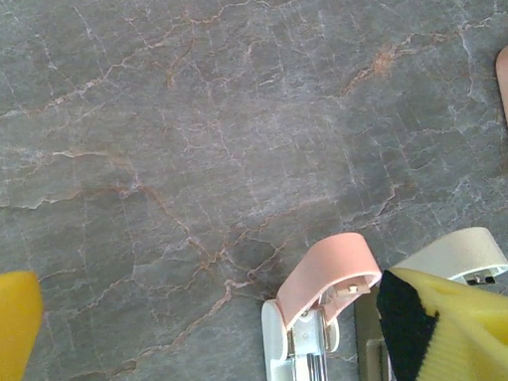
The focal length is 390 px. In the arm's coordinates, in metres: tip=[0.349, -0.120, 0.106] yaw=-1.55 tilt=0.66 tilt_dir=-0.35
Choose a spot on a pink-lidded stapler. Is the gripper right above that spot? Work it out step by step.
Pink-lidded stapler: at (339, 271)
Where the gripper would land: (157, 250)
Error right in the picture: about 0.053 m
Error up in the picture: about -0.003 m
Picture right, in the arm's axes = (cos(yaw), sin(yaw)) = (cos(-1.55), sin(-1.55)) = (0.021, -1.000)
Picture up, in the arm's axes = (-sin(yaw), cos(yaw)) = (1.000, 0.021)
Move = error right * picture right + error up * picture up = 0.053 * (0.021, -1.000) + (-0.003) * (1.000, 0.021) = (-0.002, -0.053) m
New position = tip + move = (0.349, -0.120) + (-0.002, -0.053) = (0.347, -0.173) m
Length of the move = sqrt((-0.002)^2 + (-0.053)^2) = 0.053 m
Lined up (within 0.02 m)? 0.053 >= 0.02, so no
